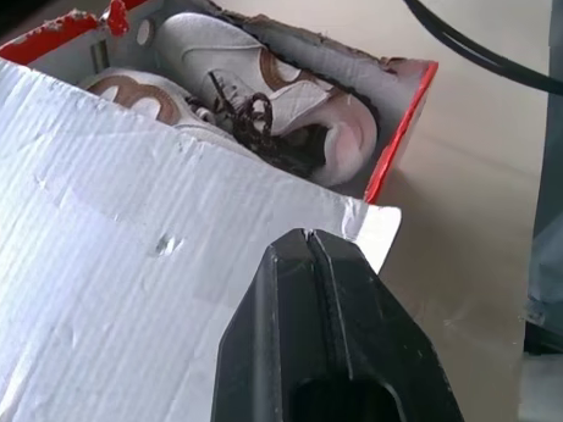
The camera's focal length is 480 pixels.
further back: the surface at x=94, y=226 or the surface at x=323, y=336 = the surface at x=94, y=226
distance camera to the surface at x=248, y=79 = 25.7 centimeters
depth at the surface at x=55, y=239 = 16.2 centimeters
